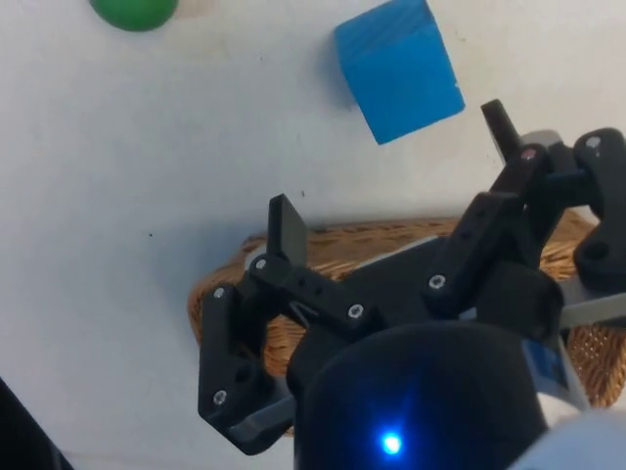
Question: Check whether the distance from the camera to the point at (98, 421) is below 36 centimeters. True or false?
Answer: False

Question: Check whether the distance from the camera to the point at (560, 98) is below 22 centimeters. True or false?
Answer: False

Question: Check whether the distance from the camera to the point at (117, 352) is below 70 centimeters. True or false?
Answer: True

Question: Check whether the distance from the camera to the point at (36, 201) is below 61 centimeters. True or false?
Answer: True

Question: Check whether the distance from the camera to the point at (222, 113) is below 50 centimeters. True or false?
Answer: True

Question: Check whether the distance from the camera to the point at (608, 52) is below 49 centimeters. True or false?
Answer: True

